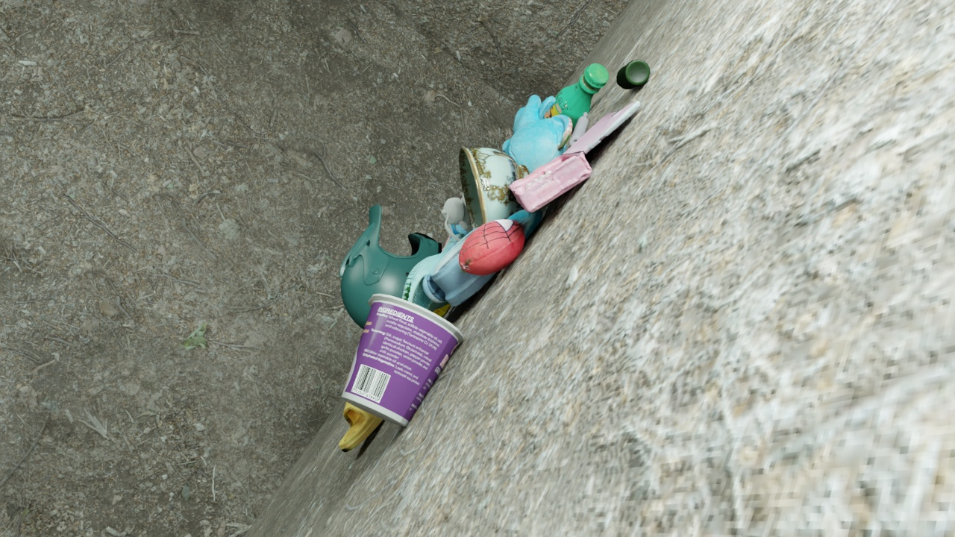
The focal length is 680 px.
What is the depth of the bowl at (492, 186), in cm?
106.3
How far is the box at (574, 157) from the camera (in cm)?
87.5
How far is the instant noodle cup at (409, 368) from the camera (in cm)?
80.4
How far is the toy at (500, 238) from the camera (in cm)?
88.3
